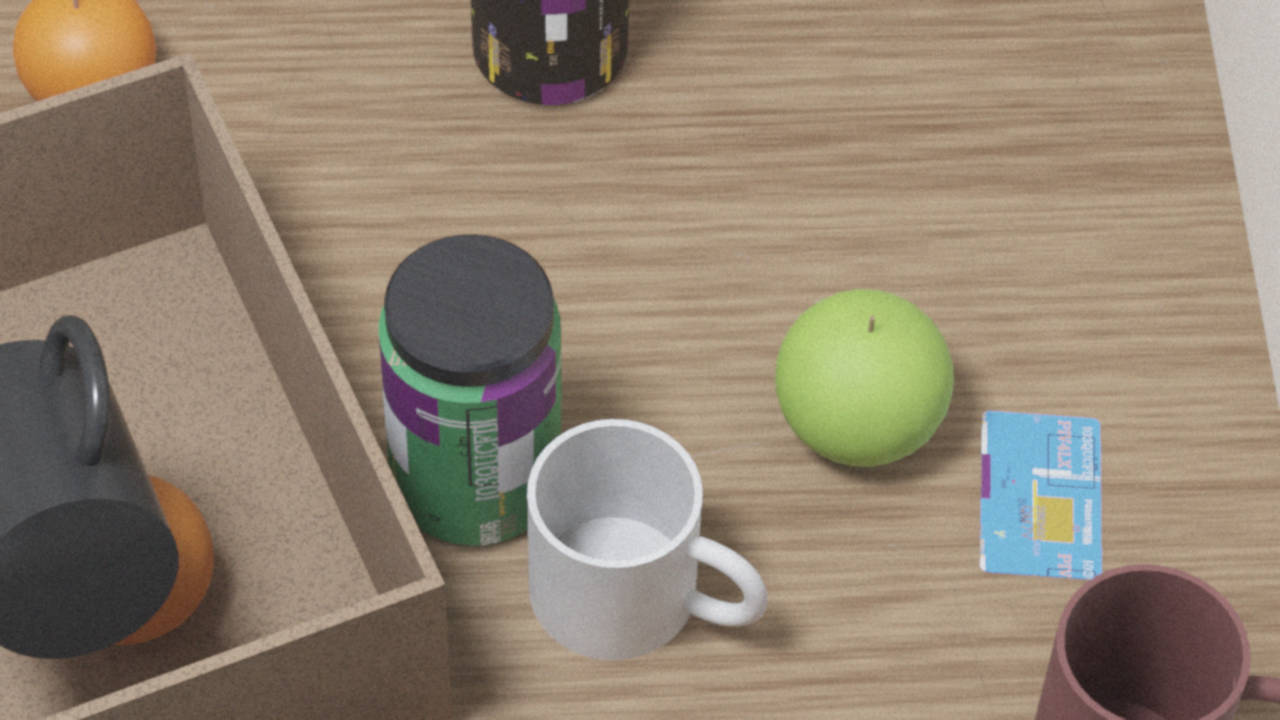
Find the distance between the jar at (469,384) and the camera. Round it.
I'd say 1.4 metres.
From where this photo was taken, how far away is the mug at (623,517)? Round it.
1.5 metres or so.
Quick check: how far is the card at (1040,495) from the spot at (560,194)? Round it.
Looks like 0.3 metres.
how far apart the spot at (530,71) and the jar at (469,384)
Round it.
Looks like 0.3 metres.
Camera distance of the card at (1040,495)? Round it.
Close to 1.5 metres.
